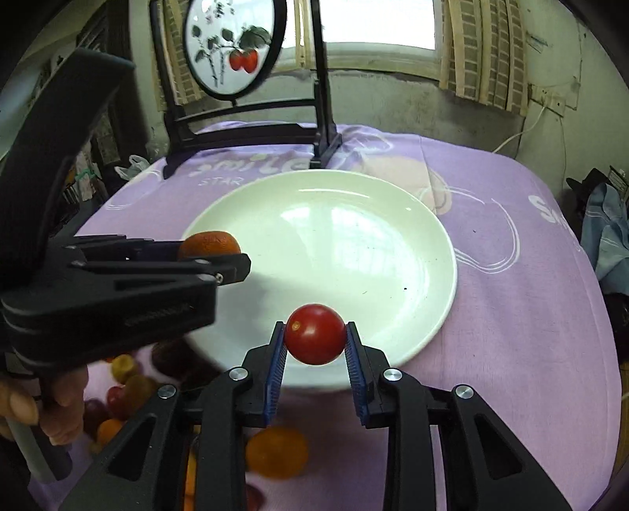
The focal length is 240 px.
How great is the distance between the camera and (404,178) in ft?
0.98

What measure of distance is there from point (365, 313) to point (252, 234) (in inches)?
5.84

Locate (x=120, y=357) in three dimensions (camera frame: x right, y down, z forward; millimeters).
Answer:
(-170, 78, 147)

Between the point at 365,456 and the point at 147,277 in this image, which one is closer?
the point at 147,277

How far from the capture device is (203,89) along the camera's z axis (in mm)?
356

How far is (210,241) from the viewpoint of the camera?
0.15 metres

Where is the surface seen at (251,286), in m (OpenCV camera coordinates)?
(-0.058, 0.017, 0.210)

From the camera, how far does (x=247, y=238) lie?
9.93 inches

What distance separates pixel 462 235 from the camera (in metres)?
0.23

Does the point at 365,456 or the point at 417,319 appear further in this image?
the point at 417,319

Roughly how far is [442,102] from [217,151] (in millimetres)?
831

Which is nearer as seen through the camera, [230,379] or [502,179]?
[230,379]

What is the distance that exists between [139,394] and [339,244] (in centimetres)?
21.9

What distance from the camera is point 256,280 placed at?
0.21m

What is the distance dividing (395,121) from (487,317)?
926mm

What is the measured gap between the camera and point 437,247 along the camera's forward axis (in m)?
0.20

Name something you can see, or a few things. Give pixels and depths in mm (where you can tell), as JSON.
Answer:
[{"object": "mandarin", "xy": [210, 244], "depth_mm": 146}, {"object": "purple cloth", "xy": [511, 315], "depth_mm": 163}, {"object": "round painted panel", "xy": [232, 43]}, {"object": "red cherry tomato", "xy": [315, 333], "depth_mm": 100}]

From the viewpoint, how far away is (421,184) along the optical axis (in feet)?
0.94
